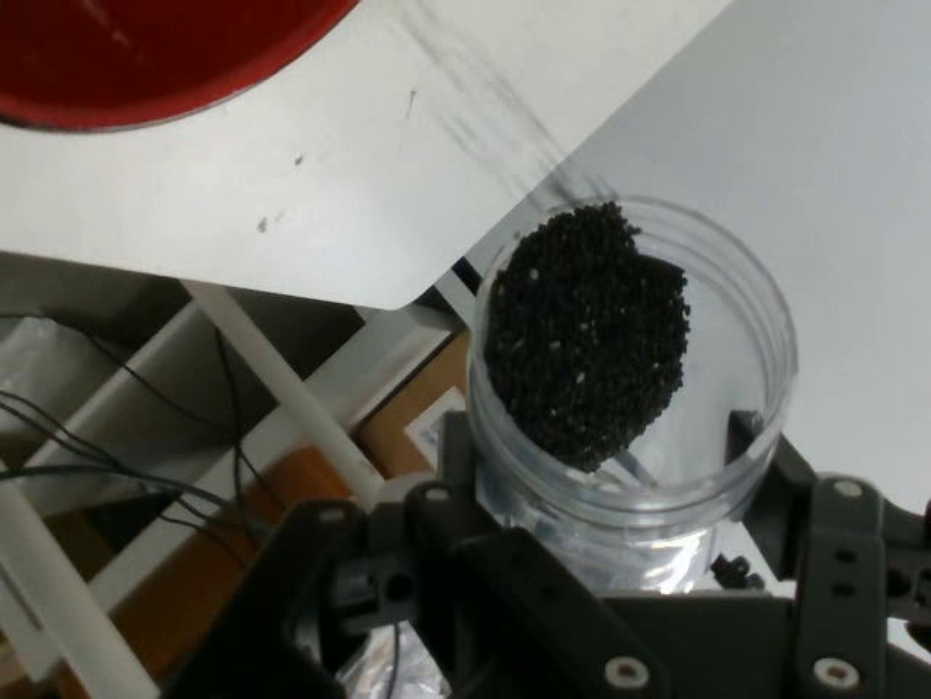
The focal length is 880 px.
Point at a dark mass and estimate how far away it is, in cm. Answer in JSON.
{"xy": [585, 335], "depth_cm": 18.5}
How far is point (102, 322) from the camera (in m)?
1.489
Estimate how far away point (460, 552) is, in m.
0.121
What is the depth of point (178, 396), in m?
1.369
